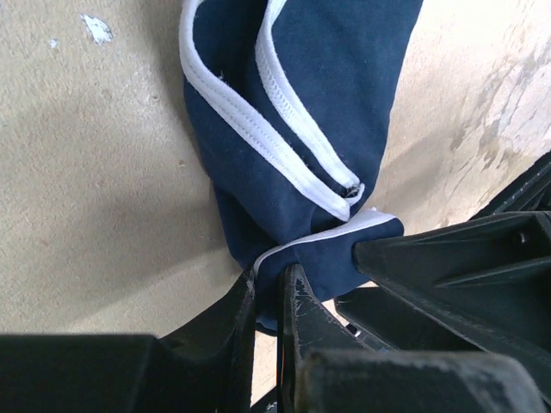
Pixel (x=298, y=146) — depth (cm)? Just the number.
13.2
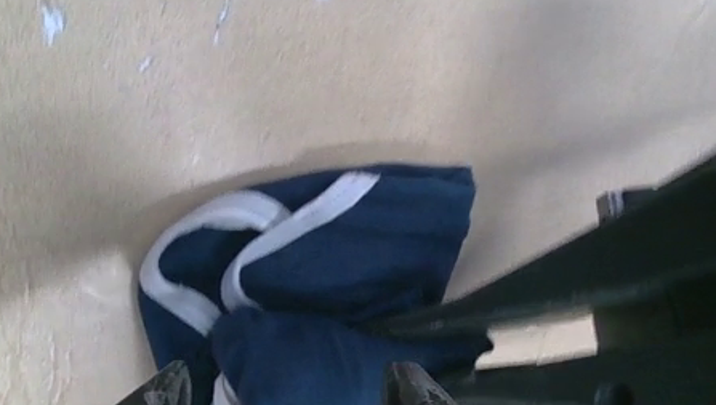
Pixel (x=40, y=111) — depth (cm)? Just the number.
15.8
